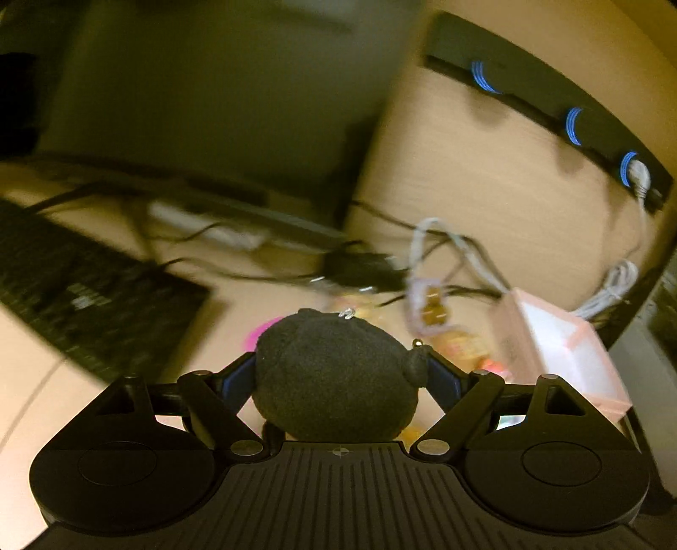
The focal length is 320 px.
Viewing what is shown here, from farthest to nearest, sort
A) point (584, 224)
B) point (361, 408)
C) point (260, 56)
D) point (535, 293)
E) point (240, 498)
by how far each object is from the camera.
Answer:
point (535, 293)
point (584, 224)
point (260, 56)
point (361, 408)
point (240, 498)

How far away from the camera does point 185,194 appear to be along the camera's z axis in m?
0.284

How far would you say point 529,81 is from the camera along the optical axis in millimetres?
293

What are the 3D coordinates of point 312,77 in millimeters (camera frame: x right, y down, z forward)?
(-25, -176, 237)

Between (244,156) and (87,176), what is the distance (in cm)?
21.8

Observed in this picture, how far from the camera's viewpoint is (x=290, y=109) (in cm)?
24.8

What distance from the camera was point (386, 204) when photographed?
423mm

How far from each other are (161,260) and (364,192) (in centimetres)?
27.4

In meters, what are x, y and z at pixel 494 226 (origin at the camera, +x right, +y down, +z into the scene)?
(0.223, -0.078, 0.424)

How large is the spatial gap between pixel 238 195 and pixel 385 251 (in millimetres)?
242

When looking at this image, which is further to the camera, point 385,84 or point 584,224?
point 584,224

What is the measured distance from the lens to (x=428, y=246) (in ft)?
1.479

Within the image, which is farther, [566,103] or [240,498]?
[566,103]

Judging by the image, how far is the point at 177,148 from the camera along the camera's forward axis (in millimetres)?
265

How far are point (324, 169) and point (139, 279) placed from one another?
195mm

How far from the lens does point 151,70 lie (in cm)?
23.3

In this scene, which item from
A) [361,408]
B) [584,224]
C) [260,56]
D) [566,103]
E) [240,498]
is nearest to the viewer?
[240,498]

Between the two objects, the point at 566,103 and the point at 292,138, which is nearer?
the point at 292,138

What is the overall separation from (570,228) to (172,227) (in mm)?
594

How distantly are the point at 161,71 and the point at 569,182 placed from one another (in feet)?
1.782

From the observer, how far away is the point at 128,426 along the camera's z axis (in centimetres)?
5.8

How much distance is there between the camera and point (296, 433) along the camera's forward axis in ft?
0.368

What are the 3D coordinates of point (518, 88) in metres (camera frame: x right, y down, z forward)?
(0.222, -0.241, 0.302)
